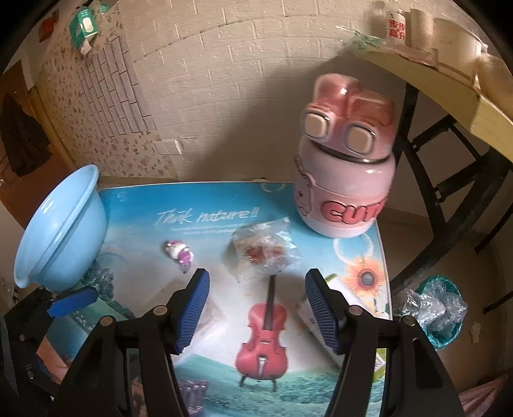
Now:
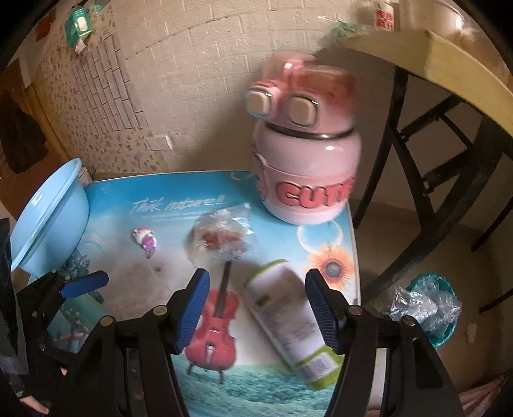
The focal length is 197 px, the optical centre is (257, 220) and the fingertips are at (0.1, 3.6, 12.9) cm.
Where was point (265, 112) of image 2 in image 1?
[322, 135]
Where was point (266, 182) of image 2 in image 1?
[311, 199]
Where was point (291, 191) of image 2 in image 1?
[336, 209]
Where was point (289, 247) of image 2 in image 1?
[327, 258]
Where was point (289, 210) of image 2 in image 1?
[330, 225]
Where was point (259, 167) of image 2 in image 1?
[305, 185]
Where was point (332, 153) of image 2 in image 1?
[373, 176]
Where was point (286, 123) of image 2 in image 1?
[340, 148]
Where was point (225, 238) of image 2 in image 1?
[270, 252]
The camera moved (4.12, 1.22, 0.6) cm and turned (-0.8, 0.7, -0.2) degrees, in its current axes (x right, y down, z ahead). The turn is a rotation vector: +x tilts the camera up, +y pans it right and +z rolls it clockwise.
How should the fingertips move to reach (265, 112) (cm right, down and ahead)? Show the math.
Same point in image 1: (322, 135)
Lens distortion: too large to triangulate
Estimated depth ~ 12.6 cm
Right of the camera ~ 0.6 cm
Down from the camera ~ -7.7 cm
Offset = (right, down, depth) - fingertips = (0.6, -7.7, 12.6) - (0.1, 3.6, 12.9) = (0.5, -11.3, -0.3) cm
Between the fingers? no
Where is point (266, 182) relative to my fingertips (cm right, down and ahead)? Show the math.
Same point in image 1: (311, 199)
Lens distortion: small
Without the rotation = (311, 199) rotated by (0.8, -0.7, 0.2) degrees = (309, 196)
Disparity in x = 309 - 266 = 43 px
Pixels from centre = 309 - 257 = 52 px
Depth = (focal length * move right - pixels from centre * move ahead) / disparity = (197 * 4.12 - 52 * 0.6) / 43 = (811.64 - 31.2) / 43 = 780.44 / 43 = 18.1 cm
Right of the camera = (x - centre x) * depth / focal length = (266 - 257) * 18.1 / 197 = 0.8 cm
Down from the camera = (y - centre y) * depth / focal length = (182 - 220) * 18.1 / 197 = -3.5 cm
Offset = (right, down, depth) - fingertips = (0.8, -3.5, 18.1) - (0.1, 3.6, 12.9) = (0.7, -7.1, 5.2) cm
Between the fingers? no
